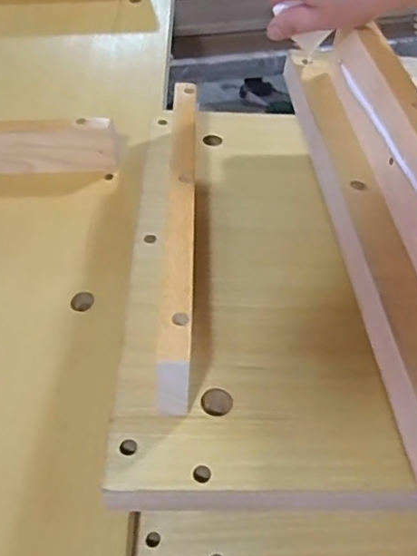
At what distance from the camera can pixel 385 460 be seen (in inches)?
13.81

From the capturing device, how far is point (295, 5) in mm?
422

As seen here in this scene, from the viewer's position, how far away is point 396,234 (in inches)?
13.42

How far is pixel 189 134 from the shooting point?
0.473m

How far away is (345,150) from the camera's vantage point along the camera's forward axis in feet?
1.295

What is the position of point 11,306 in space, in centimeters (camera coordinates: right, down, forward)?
(-16.8, 2.3, 50.9)

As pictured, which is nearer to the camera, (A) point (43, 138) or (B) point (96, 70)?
(A) point (43, 138)

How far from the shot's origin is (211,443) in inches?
13.91

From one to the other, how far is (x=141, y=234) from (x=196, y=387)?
0.483 feet

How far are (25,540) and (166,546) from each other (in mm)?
92

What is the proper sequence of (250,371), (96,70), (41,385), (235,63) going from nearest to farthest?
1. (250,371)
2. (41,385)
3. (96,70)
4. (235,63)

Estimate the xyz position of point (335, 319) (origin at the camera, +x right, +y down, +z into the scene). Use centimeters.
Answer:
(9.0, 2.9, 41.7)

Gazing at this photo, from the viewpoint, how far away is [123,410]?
36.9cm

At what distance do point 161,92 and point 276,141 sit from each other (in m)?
0.177

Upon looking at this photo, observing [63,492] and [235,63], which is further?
[235,63]

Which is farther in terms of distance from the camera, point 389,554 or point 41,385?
point 41,385

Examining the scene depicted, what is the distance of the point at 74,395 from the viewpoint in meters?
0.455

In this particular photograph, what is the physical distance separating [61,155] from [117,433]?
324 mm

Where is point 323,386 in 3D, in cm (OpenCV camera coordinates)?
(7.4, 6.9, 38.3)

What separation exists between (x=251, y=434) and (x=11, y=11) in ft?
2.294

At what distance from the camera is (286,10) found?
0.430m

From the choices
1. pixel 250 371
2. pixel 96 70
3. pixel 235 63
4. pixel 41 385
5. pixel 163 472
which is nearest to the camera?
pixel 163 472

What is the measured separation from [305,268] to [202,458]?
172mm
